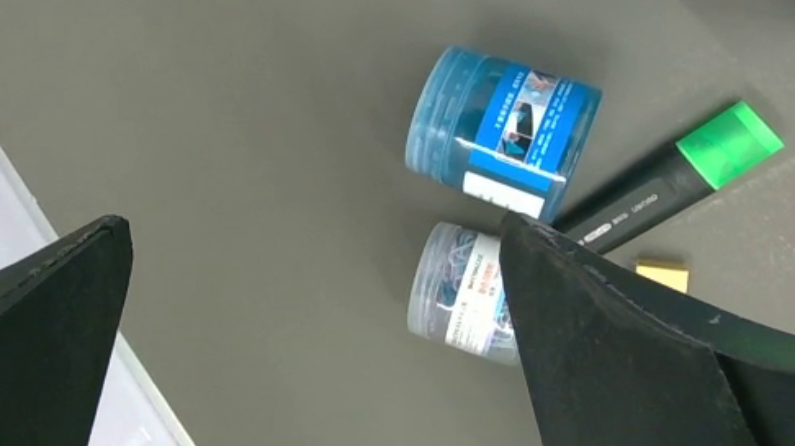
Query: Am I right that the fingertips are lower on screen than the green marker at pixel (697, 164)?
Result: yes
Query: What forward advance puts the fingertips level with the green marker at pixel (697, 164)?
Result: 0.10 m
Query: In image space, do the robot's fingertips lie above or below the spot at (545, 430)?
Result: above
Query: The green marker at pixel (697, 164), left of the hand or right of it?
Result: right
